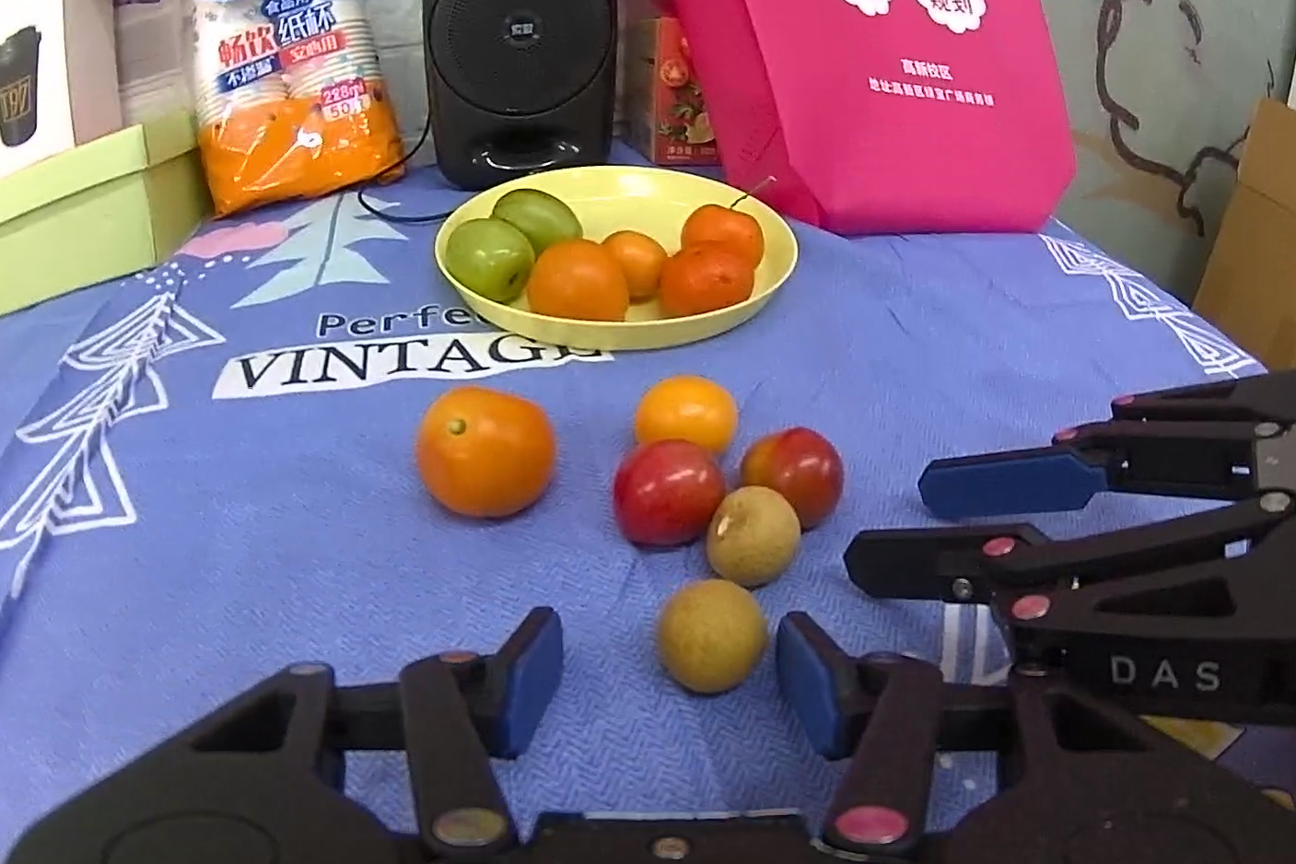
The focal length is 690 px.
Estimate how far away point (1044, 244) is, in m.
0.440
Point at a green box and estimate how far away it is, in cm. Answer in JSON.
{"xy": [101, 211], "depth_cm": 29.5}
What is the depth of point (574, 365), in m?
0.276
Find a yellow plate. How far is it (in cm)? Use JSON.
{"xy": [654, 203], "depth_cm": 39.6}
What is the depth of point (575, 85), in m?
0.399
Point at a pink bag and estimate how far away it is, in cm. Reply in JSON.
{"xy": [859, 3], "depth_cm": 37.1}
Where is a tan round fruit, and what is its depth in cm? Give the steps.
Position in the image: (711, 626)
Edge pixels: (674, 678), (748, 592)
Size in pixels = sqrt((748 - 674)^2 + (678 - 592)^2) = 113 px
Physical size: about 2.6 cm
Depth = focal length * physical size / size in pixels = 690 * 2.6 / 113 = 15.9 cm
